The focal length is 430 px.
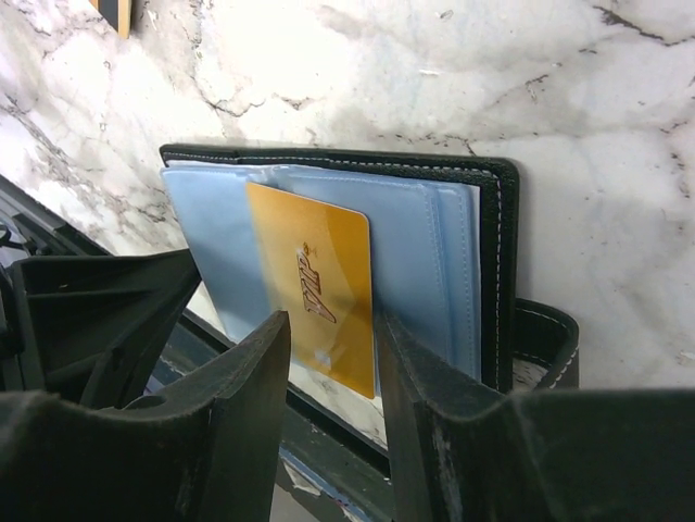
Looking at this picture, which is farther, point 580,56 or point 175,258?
point 175,258

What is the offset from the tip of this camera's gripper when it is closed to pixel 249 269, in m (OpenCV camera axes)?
(-0.037, -0.017, 0.032)

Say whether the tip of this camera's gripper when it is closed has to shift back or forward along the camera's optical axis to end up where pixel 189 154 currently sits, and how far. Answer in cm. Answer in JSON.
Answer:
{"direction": "forward", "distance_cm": 2.6}

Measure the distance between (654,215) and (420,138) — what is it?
0.186ft

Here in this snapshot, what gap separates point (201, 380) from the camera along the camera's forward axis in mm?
85

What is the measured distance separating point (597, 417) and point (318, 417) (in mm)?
238

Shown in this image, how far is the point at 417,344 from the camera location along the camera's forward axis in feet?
0.35

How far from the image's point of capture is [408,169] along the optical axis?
11.5cm

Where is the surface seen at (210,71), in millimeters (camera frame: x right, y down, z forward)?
(-50, -69, 152)

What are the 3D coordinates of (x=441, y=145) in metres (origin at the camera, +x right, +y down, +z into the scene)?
(0.024, -0.031, 0.111)

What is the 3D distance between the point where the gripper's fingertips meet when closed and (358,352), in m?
0.02

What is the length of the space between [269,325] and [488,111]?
81mm

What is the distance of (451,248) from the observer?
11.6 centimetres

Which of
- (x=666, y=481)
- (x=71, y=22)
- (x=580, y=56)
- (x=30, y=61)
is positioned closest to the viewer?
(x=666, y=481)

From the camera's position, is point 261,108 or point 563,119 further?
point 261,108

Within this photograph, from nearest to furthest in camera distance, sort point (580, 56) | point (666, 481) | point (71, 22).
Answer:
1. point (666, 481)
2. point (580, 56)
3. point (71, 22)

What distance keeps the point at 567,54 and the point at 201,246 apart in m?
0.16

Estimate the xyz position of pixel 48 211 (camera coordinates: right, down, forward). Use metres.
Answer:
(-0.289, -0.049, 0.403)

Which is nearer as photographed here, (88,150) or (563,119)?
(563,119)

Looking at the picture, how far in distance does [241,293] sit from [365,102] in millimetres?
110

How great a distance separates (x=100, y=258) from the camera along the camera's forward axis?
19.4 cm

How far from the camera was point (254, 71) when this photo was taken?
139 mm

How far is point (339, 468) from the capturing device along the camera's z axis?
260 millimetres

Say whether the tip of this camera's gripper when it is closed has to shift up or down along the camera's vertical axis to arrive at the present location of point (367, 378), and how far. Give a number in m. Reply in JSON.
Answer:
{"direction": "down", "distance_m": 0.026}

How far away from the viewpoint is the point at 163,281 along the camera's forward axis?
7.78 inches

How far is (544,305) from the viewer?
0.12 meters

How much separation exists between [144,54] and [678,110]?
0.595 ft
